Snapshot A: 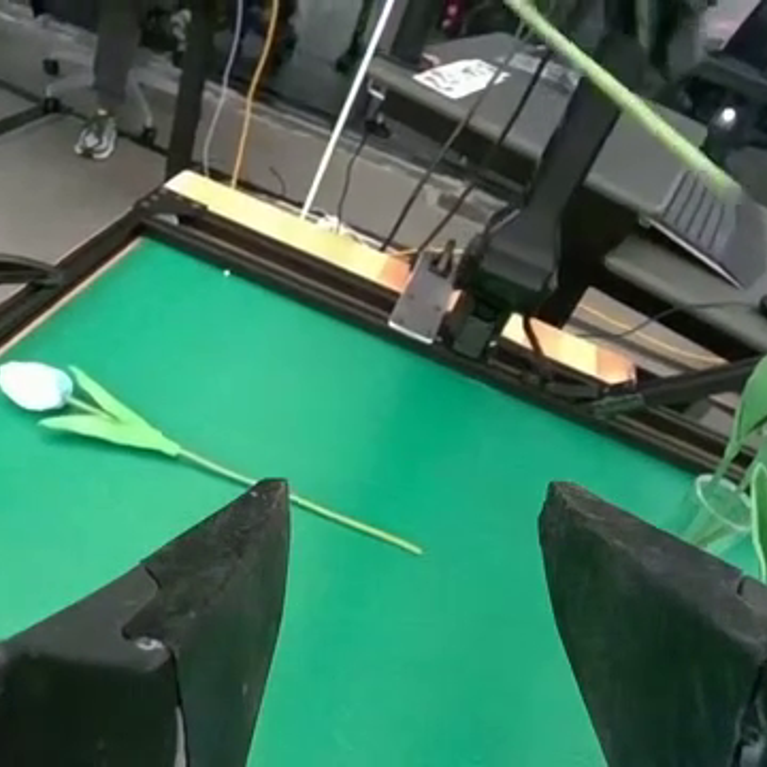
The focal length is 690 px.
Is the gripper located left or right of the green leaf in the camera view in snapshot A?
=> right
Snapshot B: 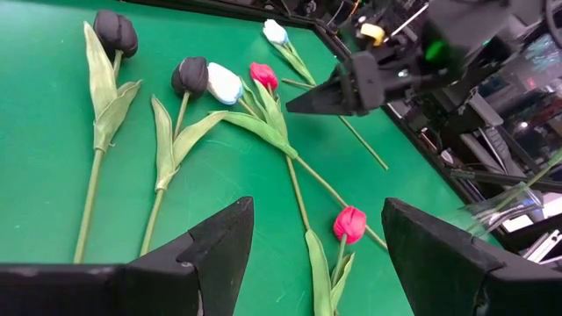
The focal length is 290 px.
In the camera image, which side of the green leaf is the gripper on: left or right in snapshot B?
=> right
